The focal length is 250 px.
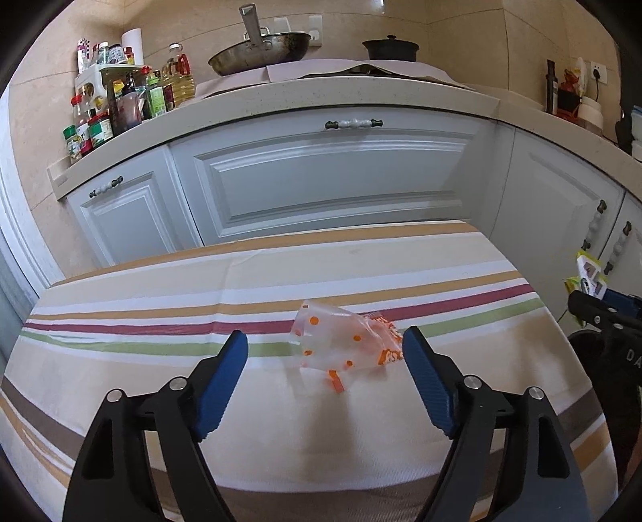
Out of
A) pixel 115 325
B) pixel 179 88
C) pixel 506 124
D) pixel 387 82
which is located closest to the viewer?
pixel 115 325

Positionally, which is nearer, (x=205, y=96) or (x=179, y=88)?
(x=205, y=96)

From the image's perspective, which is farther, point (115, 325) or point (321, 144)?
point (321, 144)

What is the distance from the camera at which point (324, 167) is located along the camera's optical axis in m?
0.50

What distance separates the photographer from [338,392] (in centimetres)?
13.6

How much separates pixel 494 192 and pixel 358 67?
48.7 cm

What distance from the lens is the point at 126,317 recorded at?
18.7 cm

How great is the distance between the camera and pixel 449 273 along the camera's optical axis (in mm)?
205

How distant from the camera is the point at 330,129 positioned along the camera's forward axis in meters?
0.44

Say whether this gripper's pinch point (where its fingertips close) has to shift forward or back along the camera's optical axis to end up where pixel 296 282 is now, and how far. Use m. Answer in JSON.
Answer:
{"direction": "forward", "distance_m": 0.081}

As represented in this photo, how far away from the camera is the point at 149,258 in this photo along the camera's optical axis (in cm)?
26.3

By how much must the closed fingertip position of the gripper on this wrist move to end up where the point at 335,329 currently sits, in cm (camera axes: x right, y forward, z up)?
(0.7, 0.3, 0.1)

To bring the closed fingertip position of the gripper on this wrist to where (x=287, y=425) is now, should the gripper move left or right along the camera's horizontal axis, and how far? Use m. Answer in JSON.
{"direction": "left", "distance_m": 0.021}

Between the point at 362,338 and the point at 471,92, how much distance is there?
1.976ft

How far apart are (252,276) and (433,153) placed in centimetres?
51.5

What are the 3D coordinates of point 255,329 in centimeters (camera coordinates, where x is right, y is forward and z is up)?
(-5.1, 17.6, -4.5)

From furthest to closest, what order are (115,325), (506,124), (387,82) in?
(506,124)
(387,82)
(115,325)

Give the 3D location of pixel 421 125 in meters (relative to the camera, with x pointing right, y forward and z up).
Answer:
(0.216, 0.449, 0.321)

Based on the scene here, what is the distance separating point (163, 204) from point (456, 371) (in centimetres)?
60.3

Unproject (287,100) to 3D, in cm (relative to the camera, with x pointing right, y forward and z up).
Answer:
(-6.9, 37.7, 31.5)

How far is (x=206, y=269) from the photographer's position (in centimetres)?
23.5

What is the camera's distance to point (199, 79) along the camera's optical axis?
0.55m

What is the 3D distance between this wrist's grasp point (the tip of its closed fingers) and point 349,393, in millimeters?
43

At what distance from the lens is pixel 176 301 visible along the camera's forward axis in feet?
0.66

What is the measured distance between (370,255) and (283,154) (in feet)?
1.13

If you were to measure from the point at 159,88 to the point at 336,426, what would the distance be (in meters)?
0.87

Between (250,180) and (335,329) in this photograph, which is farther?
(250,180)
